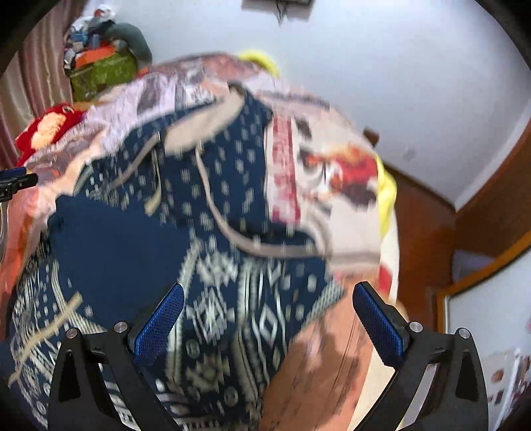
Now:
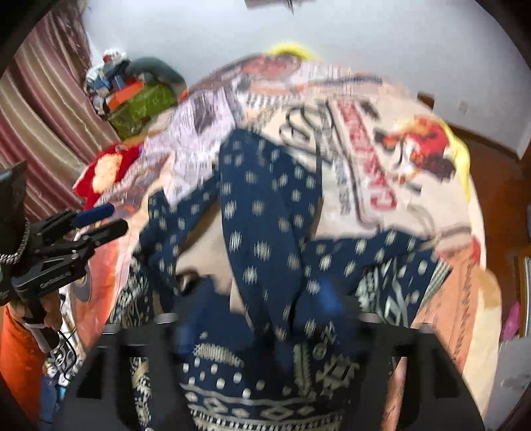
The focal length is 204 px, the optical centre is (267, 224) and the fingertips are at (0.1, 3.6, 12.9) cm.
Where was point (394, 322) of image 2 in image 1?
[270, 334]
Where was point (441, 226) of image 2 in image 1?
[343, 248]
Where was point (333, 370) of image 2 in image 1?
[204, 371]
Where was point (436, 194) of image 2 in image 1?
[348, 218]
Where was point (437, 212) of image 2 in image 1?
[343, 235]
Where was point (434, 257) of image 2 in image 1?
[328, 276]
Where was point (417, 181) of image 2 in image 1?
[330, 202]
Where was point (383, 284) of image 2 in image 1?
[269, 293]
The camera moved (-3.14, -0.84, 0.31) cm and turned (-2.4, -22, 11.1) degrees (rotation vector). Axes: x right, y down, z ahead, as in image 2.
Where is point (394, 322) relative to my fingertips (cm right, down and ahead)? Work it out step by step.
In image 1: (270, 334)
Lens distortion: too large to triangulate
Estimated depth ≈ 12.2 cm
Right of the camera ≈ 9.9 cm
Down from the camera ≈ 7.6 cm
From the fingertips = (right, down, depth) - fingertips = (9.9, 7.6, 12.2) - (0.1, 3.6, 12.9) = (9.8, 4.0, -0.7) cm
Between the fingers? no
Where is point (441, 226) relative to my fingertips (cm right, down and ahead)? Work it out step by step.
In image 1: (343, 248)
Lens distortion: too large to triangulate
Estimated depth ≈ 18.0 cm
Right of the camera ≈ 21.0 cm
Down from the camera ≈ 0.3 cm
From the fingertips = (right, down, depth) - fingertips = (21.0, 0.3, 18.0) - (0.1, 3.6, 12.9) = (20.9, -3.3, 5.1) cm
Between the fingers? no
